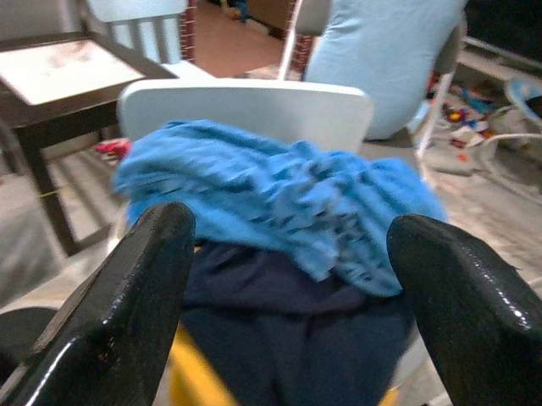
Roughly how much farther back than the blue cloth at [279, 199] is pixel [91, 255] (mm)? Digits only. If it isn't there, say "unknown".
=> 725
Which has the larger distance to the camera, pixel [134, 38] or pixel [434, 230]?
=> pixel [134, 38]
